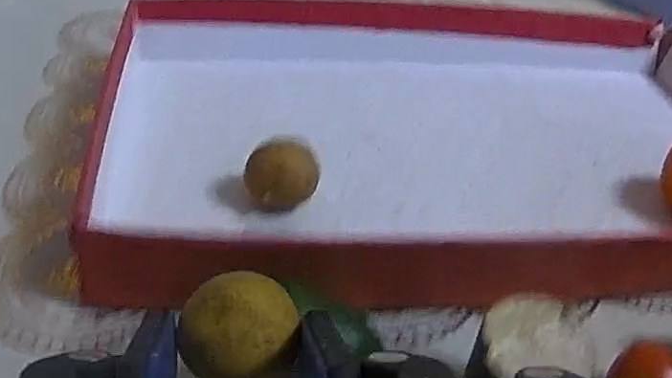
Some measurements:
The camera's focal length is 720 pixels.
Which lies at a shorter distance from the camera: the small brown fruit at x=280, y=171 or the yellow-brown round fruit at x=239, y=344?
I'd say the yellow-brown round fruit.
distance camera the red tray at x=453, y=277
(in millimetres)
It's 206 mm away.
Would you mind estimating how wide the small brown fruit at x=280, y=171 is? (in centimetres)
Just about 2.7 cm.
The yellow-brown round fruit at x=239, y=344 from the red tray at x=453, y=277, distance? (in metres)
Straight line: 0.089 m.
